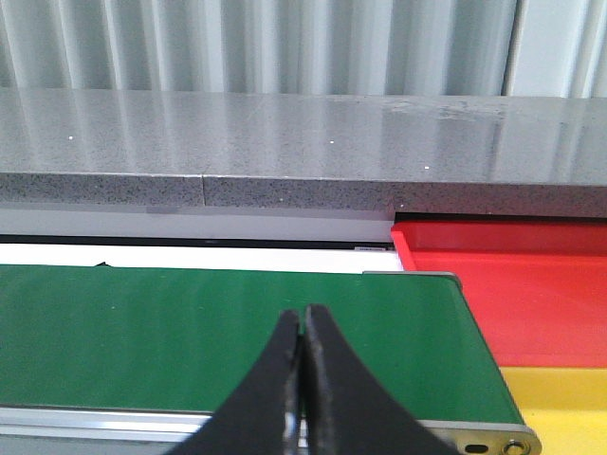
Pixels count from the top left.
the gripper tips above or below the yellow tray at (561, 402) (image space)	Above.
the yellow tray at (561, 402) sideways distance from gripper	Right 18.2 cm.
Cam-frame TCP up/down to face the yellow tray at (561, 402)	Down.
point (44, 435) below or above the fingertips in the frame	Below.
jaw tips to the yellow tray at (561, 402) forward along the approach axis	17.1 cm.
